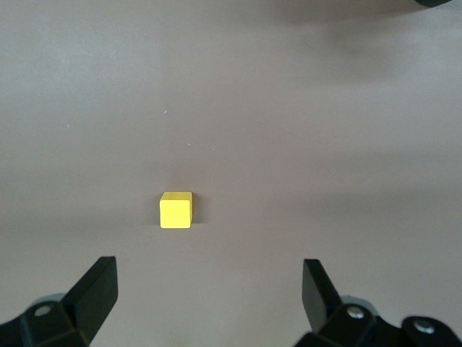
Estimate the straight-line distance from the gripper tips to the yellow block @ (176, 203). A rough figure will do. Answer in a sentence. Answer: The gap from the gripper tips to the yellow block @ (176, 203) is around 37 centimetres.
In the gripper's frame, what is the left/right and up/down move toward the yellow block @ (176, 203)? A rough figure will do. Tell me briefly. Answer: Move 8 centimetres to the left and 7 centimetres down.
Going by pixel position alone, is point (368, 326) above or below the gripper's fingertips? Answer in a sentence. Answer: Point (368, 326) appears below the gripper's fingertips in the shot.
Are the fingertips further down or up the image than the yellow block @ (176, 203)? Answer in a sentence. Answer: The fingertips are further down in the image.
